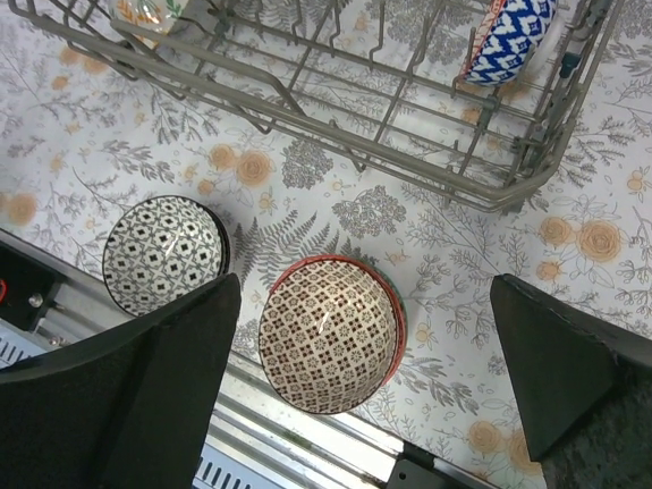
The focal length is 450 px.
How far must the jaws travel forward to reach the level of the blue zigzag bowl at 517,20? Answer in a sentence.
Measured along the approach axis, the fingertips are short of the blue zigzag bowl at 517,20 by 0.245 m.

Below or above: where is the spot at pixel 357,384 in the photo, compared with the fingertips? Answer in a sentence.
The spot at pixel 357,384 appears below the fingertips in the photo.

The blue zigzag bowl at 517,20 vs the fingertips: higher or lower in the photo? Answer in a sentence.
In the photo, the blue zigzag bowl at 517,20 appears higher than the fingertips.

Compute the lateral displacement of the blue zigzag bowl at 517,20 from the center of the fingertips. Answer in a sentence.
With respect to the gripper tips, the lateral displacement of the blue zigzag bowl at 517,20 is 0.112 m to the right.

